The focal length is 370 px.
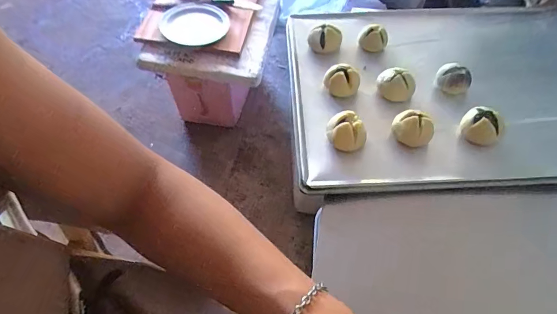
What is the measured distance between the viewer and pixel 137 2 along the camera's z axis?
6.914 feet

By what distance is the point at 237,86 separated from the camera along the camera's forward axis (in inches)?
47.04

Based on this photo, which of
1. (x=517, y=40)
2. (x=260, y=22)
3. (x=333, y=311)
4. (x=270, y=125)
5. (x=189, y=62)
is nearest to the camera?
(x=333, y=311)

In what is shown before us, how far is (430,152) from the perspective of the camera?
423 millimetres

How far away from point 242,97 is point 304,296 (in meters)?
0.999

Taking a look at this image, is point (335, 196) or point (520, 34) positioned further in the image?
point (520, 34)

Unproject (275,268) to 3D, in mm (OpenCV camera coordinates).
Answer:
(-2, 94, 314)

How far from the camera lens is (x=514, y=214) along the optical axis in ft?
1.309

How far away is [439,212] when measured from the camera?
0.413 meters

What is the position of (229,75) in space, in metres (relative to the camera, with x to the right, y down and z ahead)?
(-0.157, -0.258, 1.182)

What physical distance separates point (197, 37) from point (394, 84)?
0.945 meters

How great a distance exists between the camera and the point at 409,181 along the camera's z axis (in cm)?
39.6

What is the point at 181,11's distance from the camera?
49.52 inches

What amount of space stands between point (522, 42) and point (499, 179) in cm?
27.8

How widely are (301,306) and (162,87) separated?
5.126ft

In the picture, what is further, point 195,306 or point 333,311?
point 195,306

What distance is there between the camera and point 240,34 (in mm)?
1241

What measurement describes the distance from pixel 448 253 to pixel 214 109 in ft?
3.484

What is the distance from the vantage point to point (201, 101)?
133.5 cm

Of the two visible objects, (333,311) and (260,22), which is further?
(260,22)

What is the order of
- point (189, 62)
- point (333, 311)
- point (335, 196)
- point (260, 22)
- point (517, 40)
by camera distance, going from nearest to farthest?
point (333, 311)
point (335, 196)
point (517, 40)
point (189, 62)
point (260, 22)

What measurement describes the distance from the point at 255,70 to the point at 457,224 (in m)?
0.902

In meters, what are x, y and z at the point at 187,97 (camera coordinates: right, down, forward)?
(-0.335, -0.216, 1.360)
